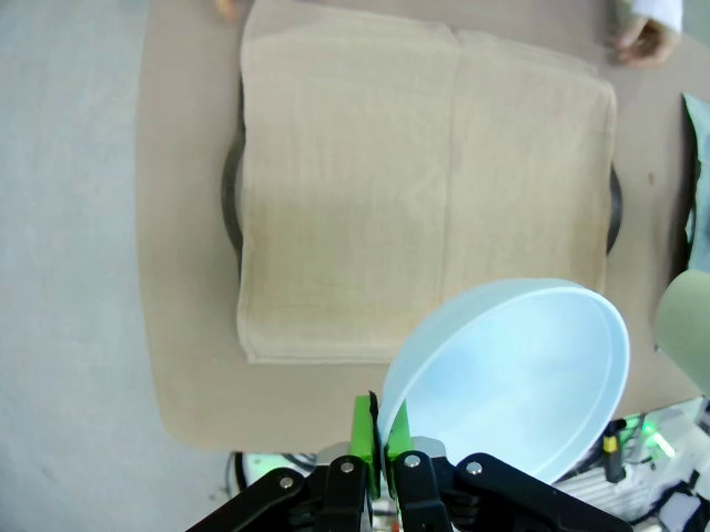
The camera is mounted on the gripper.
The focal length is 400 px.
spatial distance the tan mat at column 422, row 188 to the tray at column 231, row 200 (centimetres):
19
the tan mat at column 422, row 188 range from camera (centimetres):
39
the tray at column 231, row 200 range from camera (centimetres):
37
